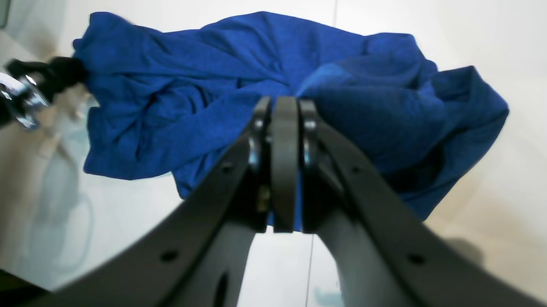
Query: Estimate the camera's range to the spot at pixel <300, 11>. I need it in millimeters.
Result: 346 mm.
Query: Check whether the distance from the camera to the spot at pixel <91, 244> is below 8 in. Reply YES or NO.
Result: NO.
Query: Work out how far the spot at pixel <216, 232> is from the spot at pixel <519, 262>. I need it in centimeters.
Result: 29.9 cm.
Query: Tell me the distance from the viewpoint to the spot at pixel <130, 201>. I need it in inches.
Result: 17.3 in.
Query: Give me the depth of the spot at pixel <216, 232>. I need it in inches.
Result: 2.6 in.
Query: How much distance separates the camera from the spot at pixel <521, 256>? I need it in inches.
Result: 9.9 in.
